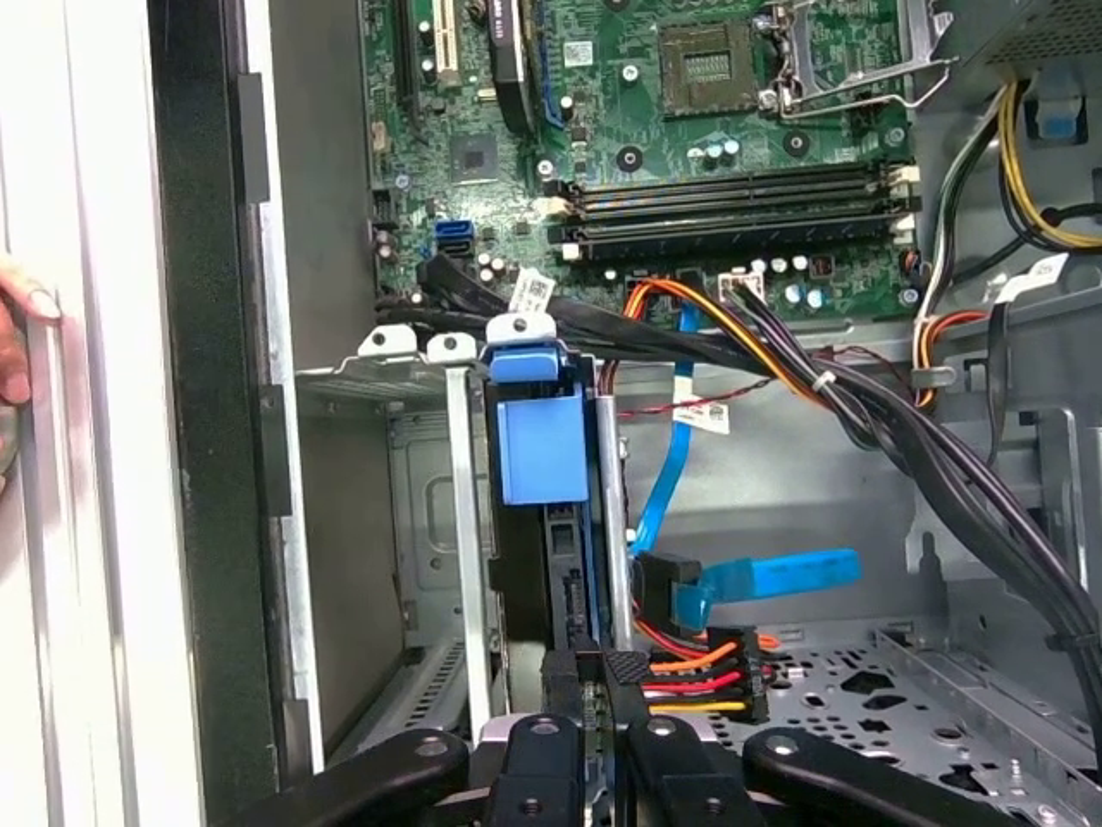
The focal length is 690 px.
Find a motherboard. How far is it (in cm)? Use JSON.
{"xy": [603, 145], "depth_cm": 31.1}
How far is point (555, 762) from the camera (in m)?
0.098
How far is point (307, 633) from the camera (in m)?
0.164
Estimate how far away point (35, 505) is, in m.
0.347
